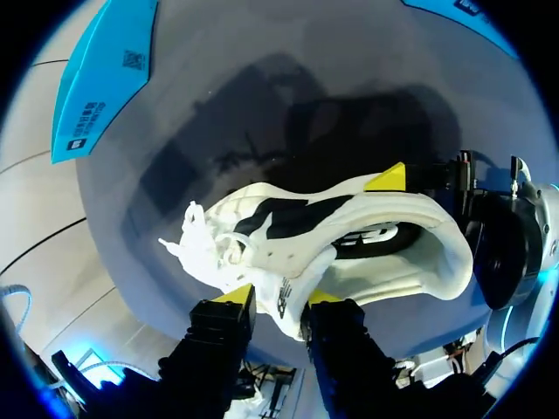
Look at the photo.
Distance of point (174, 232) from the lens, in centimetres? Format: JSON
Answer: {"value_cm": 26.4}
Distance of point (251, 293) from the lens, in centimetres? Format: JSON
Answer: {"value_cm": 10.1}
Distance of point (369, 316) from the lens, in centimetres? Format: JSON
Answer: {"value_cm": 22.3}
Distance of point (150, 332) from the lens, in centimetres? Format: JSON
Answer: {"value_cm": 126.8}
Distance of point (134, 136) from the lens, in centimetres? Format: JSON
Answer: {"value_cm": 22.9}
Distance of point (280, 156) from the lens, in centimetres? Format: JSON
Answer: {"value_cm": 18.7}
